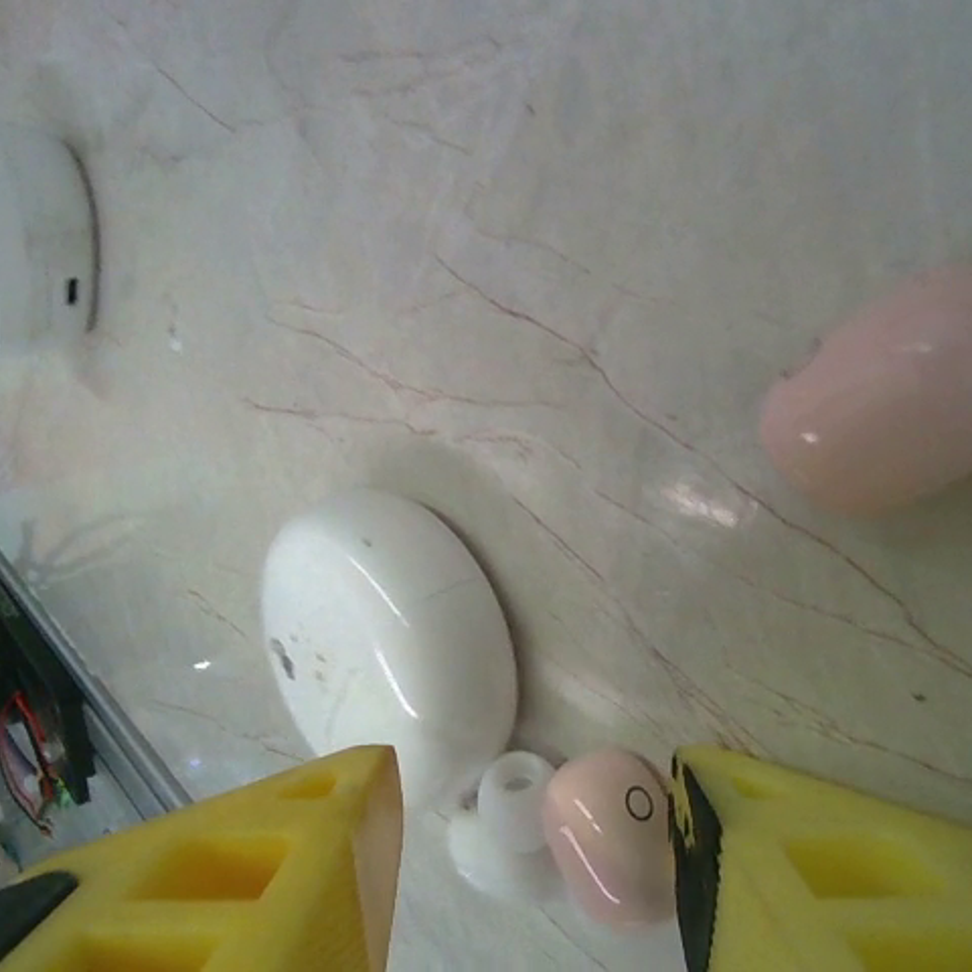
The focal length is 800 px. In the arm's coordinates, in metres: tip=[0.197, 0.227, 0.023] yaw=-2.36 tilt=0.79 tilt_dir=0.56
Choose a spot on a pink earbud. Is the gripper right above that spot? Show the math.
Pink earbud: pixel (608, 835)
Spot straight below the gripper: (597, 745)
Gap right in the picture ≈ 0.007 m
Gap up in the picture ≈ -0.007 m
Picture right, in the arm's axes = (cos(yaw), sin(yaw)) = (cos(-2.36), sin(-2.36)) = (-0.710, -0.704)
Picture up, in the arm's axes = (-sin(yaw), cos(yaw)) = (0.704, -0.710)
Move = gap right × picture right + gap up × picture up = 0.007 × (-0.710, -0.704) + (-0.007) × (0.704, -0.710) = (-0.010, 0.000) m
Target = tip + move = (0.197, 0.227) + (-0.010, 0.000) = (0.187, 0.227) m
Length of the move = √((-0.010)² + 0.000²) = 0.010 m
Lined up (within 0.02 m)? 0.010 < 0.02, so yes
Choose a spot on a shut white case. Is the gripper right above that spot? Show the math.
Shut white case: pixel (389, 638)
Spot straight below the gripper: (597, 745)
Gap right in the picture ≈ -0.024 m
Gap up in the picture ≈ 0.011 m
Picture right, in the arm's axes = (cos(yaw), sin(yaw)) = (cos(-2.36), sin(-2.36)) = (-0.710, -0.704)
Picture up, in the arm's axes = (-sin(yaw), cos(yaw)) = (0.704, -0.710)
Move = gap right × picture right + gap up × picture up = -0.024 × (-0.710, -0.704) + 0.011 × (0.704, -0.710) = (0.025, 0.009) m
Target = tip + move = (0.197, 0.227) + (0.025, 0.009) = (0.222, 0.236) m
Length of the move = √(0.025² + 0.009²) = 0.027 m
Lined up (within 0.02 m)? 0.027 ≥ 0.02, so no
